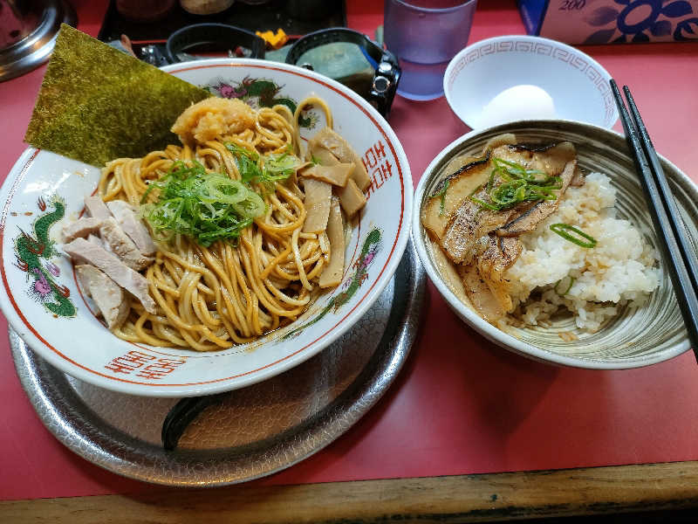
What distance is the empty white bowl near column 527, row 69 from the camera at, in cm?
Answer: 42.3
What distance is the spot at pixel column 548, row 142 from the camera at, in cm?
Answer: 31.5
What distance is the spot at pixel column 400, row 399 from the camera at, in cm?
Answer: 30.0
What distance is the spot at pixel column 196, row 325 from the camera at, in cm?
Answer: 29.0
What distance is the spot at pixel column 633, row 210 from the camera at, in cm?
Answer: 30.6
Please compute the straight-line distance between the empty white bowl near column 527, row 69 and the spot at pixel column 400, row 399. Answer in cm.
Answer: 25.7
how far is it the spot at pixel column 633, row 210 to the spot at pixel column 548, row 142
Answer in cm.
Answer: 5.5
